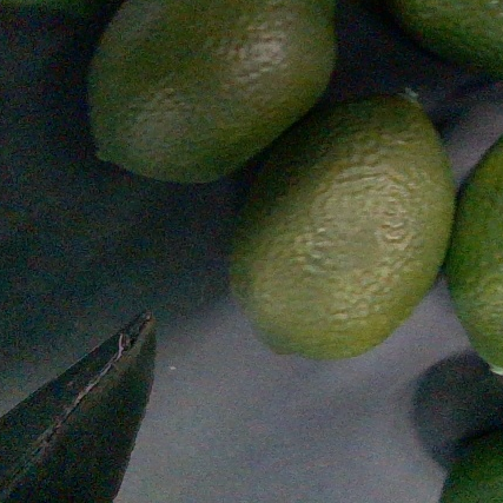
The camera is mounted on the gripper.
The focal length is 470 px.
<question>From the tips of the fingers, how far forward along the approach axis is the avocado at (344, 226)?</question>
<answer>1.6 in</answer>
